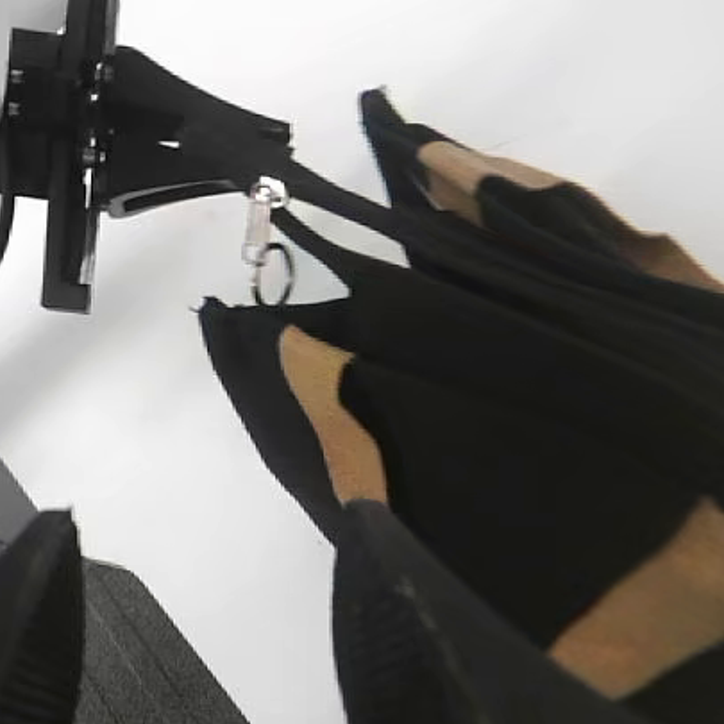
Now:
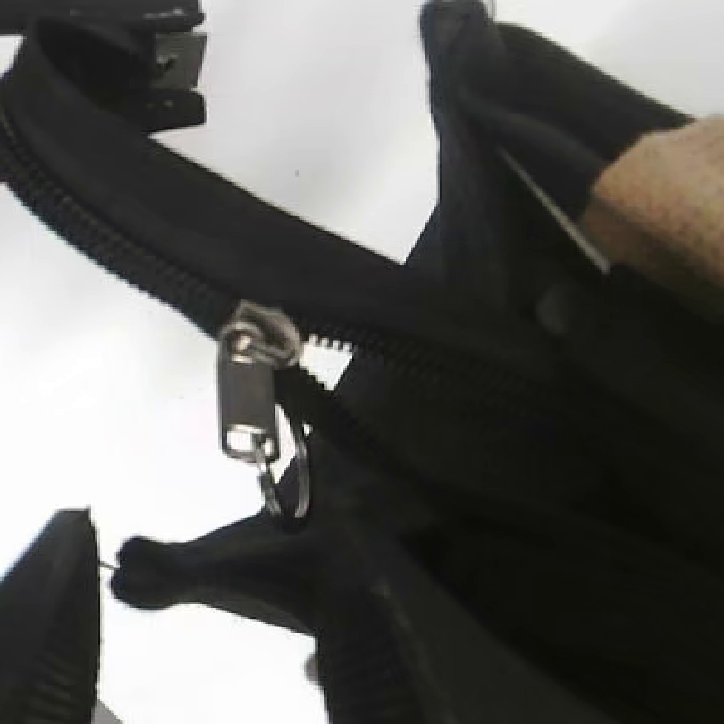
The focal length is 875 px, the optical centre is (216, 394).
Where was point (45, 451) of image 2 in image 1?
[174, 457]
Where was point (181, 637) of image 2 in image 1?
[242, 583]
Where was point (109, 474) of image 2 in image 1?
[214, 472]
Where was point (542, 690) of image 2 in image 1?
on the gripper
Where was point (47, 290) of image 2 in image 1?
[196, 356]
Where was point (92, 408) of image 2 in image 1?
[210, 429]
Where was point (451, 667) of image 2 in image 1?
on the gripper
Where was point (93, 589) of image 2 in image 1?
on the gripper
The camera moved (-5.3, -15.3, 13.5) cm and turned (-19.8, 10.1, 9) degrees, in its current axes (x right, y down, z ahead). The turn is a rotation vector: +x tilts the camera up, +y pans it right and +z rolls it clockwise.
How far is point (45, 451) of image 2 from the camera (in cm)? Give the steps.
Match in image 1: (174, 457)
Lens distortion: small
Without the rotation = (174, 457) rotated by (19.8, -10.1, -9) degrees = (-3, 166)
Disparity in y = 166 - 451 = -285 px
Pixels from centre = 166 - 394 = -228 px
Depth = (focal length * move down - pixels from centre * move ahead) / disparity = (875 * (-15.3) - (-228) * 13.5) / (-285) = (-13387.5 - (-3078)) / (-285) = -10309.5 / (-285) = 36.2 cm
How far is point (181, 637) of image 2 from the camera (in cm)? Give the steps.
Match in image 1: (242, 583)
Lens distortion: small
Without the rotation = (242, 583) rotated by (19.8, -10.1, -9) degrees = (92, 284)
Disparity in y = 284 - 637 = -353 px
Pixels from centre = 284 - 394 = -110 px
Depth = (focal length * move down - pixels from centre * move ahead) / disparity = (875 * (-15.3) - (-110) * 13.5) / (-353) = (-13387.5 - (-1485)) / (-353) = -11902.5 / (-353) = 33.7 cm
